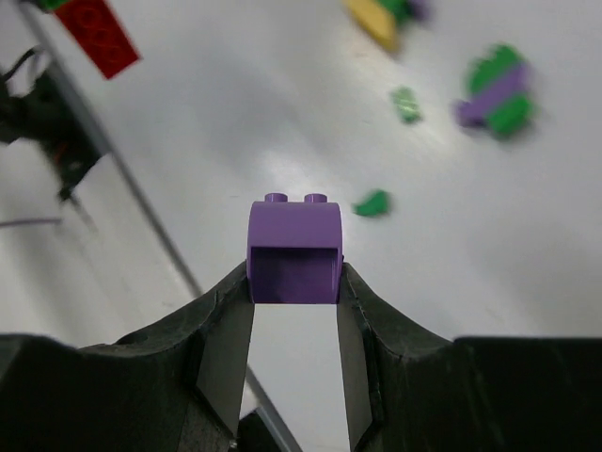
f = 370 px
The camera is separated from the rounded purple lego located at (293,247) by 122 mm.
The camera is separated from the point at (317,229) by 125 mm.
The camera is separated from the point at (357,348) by 79 mm.
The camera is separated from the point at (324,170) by 393 mm.
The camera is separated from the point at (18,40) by 620 mm.
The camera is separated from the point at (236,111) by 440 mm.
